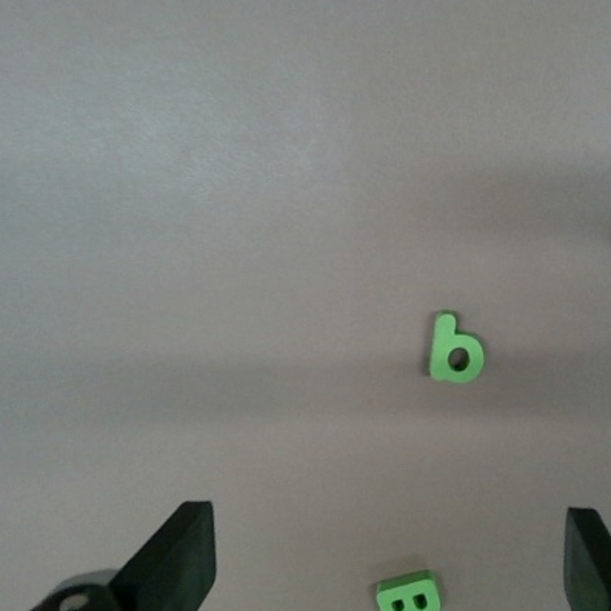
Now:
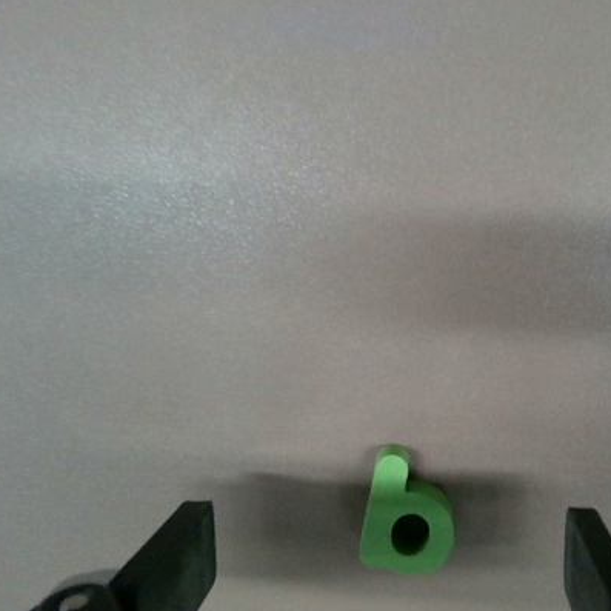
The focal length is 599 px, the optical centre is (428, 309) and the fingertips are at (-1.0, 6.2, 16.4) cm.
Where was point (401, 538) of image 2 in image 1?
[454, 360]
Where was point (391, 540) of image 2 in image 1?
[448, 363]
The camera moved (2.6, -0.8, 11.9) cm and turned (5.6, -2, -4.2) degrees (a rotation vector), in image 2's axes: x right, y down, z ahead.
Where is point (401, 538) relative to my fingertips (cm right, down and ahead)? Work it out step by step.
Same point in image 1: (454, 360)
Lens distortion: small
With the camera's turn undone = (454, 360) rotated by (-5.6, 2, 4.2) degrees = (469, 422)
Parallax in y = 422 - 538 = -116 px
Pixels from centre = 422 - 309 = 113 px
Depth = (focal length * move down - pixels from centre * move ahead) / parallax = (599 * (-0.8) - 113 * 11.9) / (-116) = (-479.2 - 1344.7) / (-116) = -1823.9 / (-116) = 15.7 cm
Right of the camera = (x - centre x) * depth / focal length = (401 - 428) * 15.7 / 599 = -0.7 cm
Down from the camera = (y - centre y) * depth / focal length = (538 - 309) * 15.7 / 599 = 6.0 cm
From the fingertips = (right, down, depth) - fingertips = (-0.7, 6.0, 15.7) - (-1.0, 6.2, 16.4) = (0.3, -0.2, -0.7) cm
Between the fingers? yes
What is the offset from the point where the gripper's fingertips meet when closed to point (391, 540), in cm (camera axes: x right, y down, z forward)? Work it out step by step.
Same point in image 1: (448, 363)
Lens distortion: small
With the camera's turn undone = (448, 363) rotated by (-5.6, 2, 4.2) degrees = (463, 425)
Parallax in y = 425 - 540 = -115 px
Pixels from centre = 425 - 309 = 116 px
Depth = (focal length * move down - pixels from centre * move ahead) / parallax = (599 * (-0.8) - 116 * 11.9) / (-115) = (-479.2 - 1380.4) / (-115) = -1859.6 / (-115) = 16.2 cm
Right of the camera = (x - centre x) * depth / focal length = (391 - 428) * 16.2 / 599 = -1.0 cm
Down from the camera = (y - centre y) * depth / focal length = (540 - 309) * 16.2 / 599 = 6.2 cm
From the fingertips = (right, down, depth) - fingertips = (-1.0, 6.2, 16.2) - (-1.0, 6.2, 16.4) = (0.0, 0.0, -0.2) cm
Between the fingers? yes
